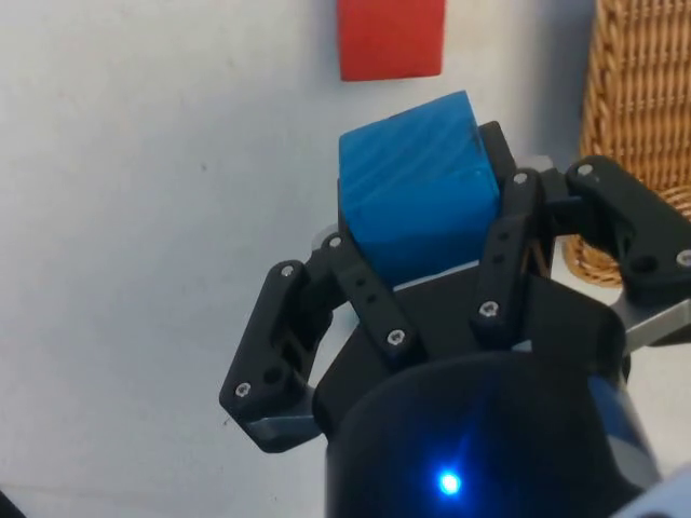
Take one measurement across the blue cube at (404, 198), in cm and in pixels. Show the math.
Actual size ~ 4.1 cm
Edge pixels: (345, 220), (491, 167)
Apparent size = sqrt((491 - 345)**2 + (220 - 167)**2) = 155 px
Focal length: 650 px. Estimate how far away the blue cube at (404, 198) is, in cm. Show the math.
Depth = focal length * actual size / apparent size = 650 * 4.1 / 155 = 17.2 cm
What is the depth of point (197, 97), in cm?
37.6
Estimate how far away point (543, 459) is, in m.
0.10
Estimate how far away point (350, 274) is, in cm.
16.3
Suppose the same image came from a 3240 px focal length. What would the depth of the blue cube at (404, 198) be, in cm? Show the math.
Depth = focal length * actual size / apparent size = 3240 * 4.1 / 155 = 85.7 cm
